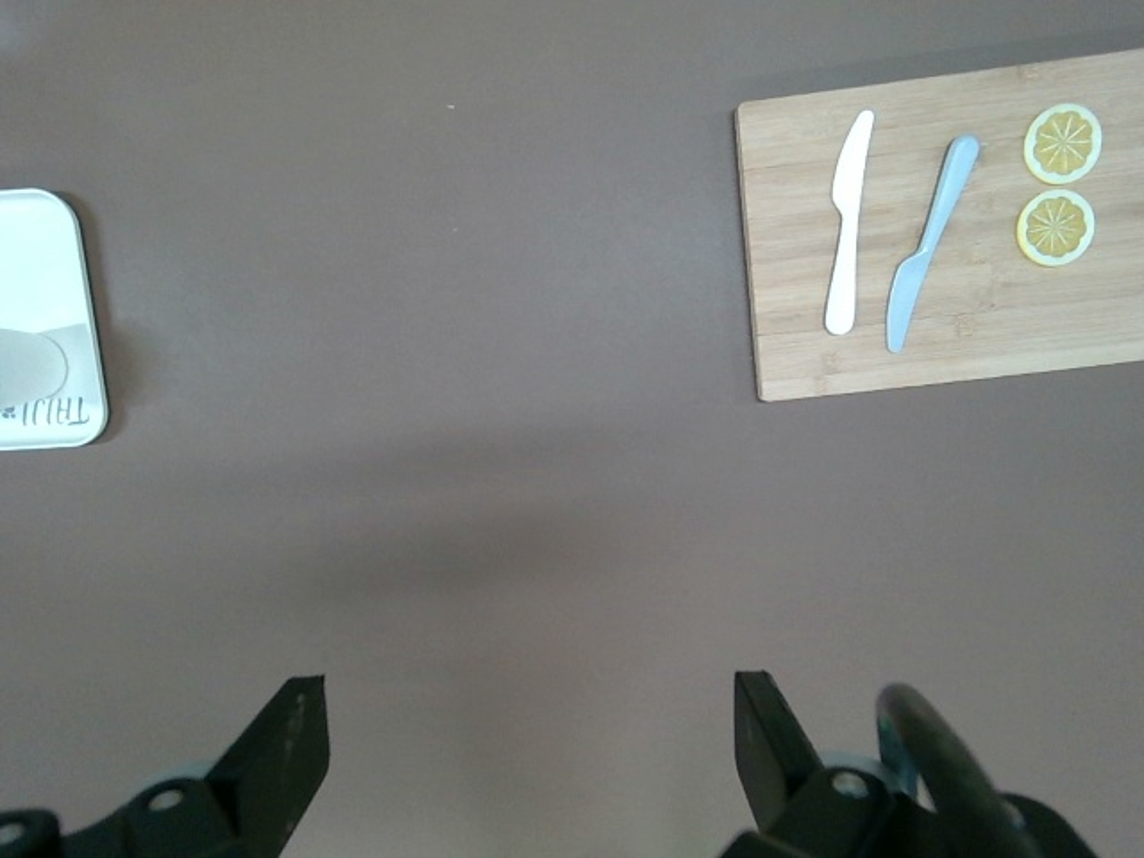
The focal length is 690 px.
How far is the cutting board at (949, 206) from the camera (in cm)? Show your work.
Actual size ≈ 23.8 cm
Edge pixels: (934, 76), (969, 378)
Apparent size = √((969 - 934)² + (378 - 76)²) = 304 px
Depth = focal length × actual size / apparent size = 690 × 23.8 / 304 = 54.0 cm
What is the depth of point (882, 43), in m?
0.542
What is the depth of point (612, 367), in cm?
58.7
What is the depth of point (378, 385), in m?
0.597
